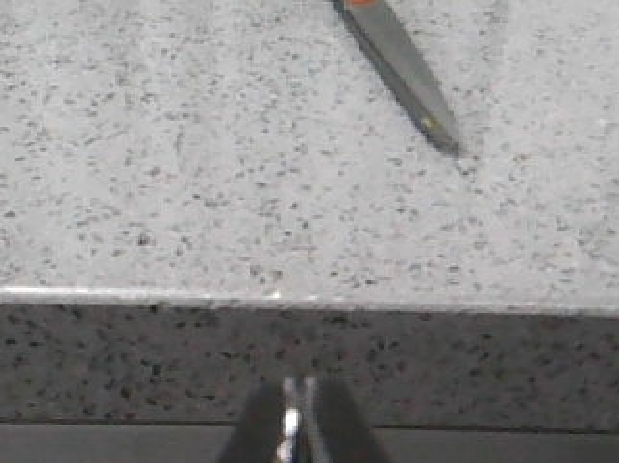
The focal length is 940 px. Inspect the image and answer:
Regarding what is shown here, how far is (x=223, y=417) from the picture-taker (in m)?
0.216

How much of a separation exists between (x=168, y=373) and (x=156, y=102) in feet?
0.272

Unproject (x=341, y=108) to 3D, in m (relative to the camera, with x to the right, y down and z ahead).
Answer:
(0.009, -0.034, 0.257)

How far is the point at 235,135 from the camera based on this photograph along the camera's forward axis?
24.5 centimetres

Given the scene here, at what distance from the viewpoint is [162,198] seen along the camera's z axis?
22.3 cm

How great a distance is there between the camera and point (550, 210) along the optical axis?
0.737 feet

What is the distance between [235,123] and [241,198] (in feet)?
0.108

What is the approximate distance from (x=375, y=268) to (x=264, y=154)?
5.0 cm

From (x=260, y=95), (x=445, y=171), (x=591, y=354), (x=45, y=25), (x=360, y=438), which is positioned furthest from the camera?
(x=45, y=25)

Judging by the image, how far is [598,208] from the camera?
0.741ft

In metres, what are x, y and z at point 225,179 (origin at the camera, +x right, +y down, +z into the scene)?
(-0.021, -0.013, 0.230)

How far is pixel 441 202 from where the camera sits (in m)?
0.225

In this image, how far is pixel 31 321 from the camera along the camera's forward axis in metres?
0.200

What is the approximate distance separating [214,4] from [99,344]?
0.141m

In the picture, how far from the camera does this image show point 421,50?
0.283 metres

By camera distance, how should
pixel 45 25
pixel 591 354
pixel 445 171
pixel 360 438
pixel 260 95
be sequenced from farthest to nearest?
pixel 45 25 → pixel 260 95 → pixel 445 171 → pixel 591 354 → pixel 360 438

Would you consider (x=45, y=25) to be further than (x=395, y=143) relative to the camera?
Yes

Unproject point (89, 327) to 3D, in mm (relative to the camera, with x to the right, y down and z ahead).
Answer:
(-47, 20, 201)

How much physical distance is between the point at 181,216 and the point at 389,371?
0.194 feet

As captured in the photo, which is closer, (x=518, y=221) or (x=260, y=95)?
(x=518, y=221)

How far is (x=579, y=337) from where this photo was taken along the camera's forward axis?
0.203 meters

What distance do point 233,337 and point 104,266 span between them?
0.105ft

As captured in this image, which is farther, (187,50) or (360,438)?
(187,50)
